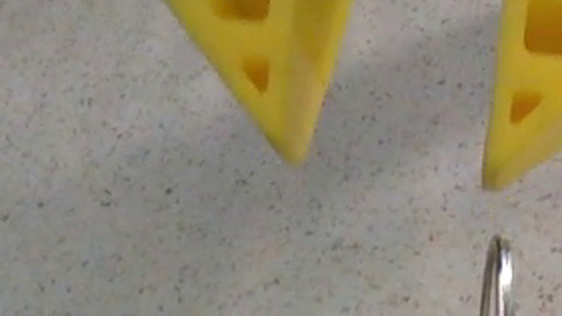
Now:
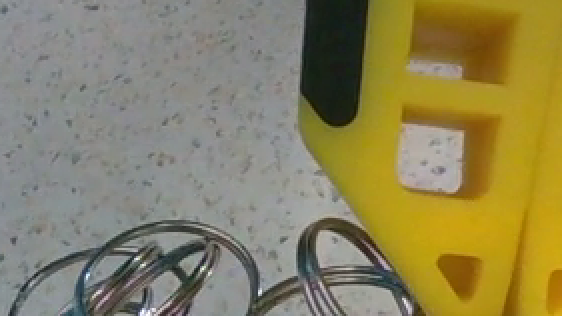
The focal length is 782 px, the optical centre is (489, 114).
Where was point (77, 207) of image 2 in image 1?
out of view
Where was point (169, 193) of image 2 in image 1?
out of view
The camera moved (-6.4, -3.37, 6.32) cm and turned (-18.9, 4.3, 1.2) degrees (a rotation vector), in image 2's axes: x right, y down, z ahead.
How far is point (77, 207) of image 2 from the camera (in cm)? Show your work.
In image 1: out of view, so can't triangulate
Depth: about 25.8 cm
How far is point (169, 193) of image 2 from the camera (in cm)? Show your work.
In image 1: out of view, so can't triangulate
Depth: about 25.8 cm
